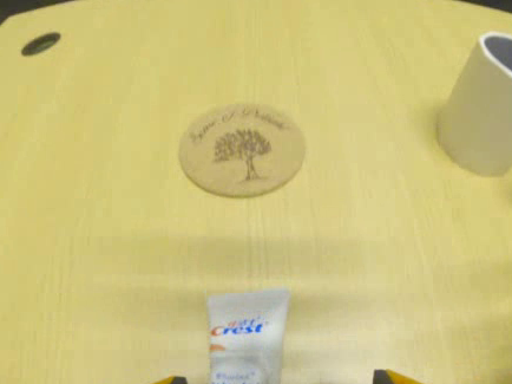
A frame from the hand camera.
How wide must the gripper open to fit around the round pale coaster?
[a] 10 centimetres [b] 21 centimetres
[a] 10 centimetres
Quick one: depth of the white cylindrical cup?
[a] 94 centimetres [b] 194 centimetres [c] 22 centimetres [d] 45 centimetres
[c] 22 centimetres
